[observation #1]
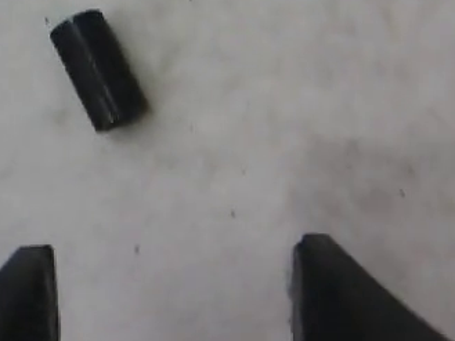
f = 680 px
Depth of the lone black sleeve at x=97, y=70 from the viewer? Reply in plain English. Somewhere near 21.4 centimetres.
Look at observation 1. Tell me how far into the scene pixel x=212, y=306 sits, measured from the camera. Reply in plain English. Its depth is about 22.5 centimetres.
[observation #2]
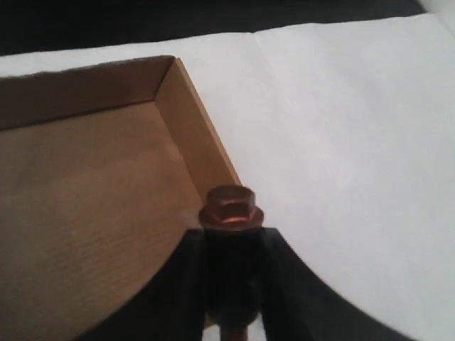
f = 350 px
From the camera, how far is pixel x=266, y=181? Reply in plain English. About 24.1 centimetres from the camera.
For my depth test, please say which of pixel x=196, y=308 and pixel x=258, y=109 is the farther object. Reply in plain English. Pixel x=258, y=109, by depth.
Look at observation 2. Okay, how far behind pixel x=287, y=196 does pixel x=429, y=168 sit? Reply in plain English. About 7.6 centimetres further away.
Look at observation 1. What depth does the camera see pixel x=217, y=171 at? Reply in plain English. Estimated at 22.3 centimetres.
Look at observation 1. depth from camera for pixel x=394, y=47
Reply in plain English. 21.0 centimetres, roughly.
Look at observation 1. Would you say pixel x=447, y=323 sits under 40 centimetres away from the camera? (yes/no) yes
